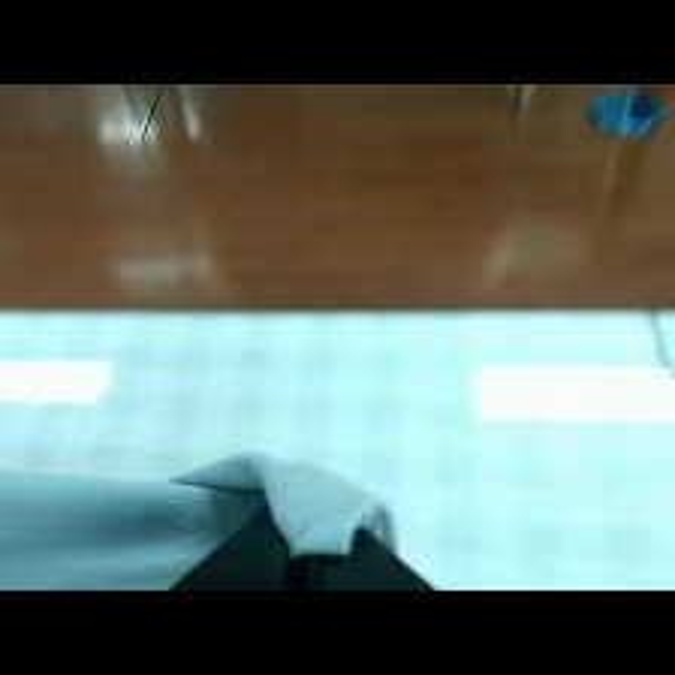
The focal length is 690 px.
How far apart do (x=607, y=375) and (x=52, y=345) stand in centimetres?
67.2

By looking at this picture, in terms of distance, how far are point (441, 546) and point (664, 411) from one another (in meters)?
0.291

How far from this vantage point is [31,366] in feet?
2.846

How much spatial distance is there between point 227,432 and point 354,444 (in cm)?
14.4

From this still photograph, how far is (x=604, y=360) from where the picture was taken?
79.6cm

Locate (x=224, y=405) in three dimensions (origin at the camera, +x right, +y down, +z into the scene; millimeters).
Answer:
(-80, 35, 804)

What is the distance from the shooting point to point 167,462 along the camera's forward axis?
76.7cm

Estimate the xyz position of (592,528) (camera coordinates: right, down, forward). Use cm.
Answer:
(29.1, 15.0, 67.3)

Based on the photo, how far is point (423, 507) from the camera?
0.708 meters

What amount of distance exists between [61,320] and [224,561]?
0.826 meters

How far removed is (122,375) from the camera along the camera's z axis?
84.4 cm

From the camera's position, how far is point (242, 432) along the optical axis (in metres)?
0.781

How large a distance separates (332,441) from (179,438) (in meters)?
0.175

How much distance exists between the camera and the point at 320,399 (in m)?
0.797

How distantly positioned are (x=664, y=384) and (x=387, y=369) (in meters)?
0.304

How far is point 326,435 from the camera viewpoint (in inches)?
30.24

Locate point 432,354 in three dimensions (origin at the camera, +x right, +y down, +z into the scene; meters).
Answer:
(0.166, -0.025, 0.820)

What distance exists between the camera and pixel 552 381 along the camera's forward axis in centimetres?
78.2
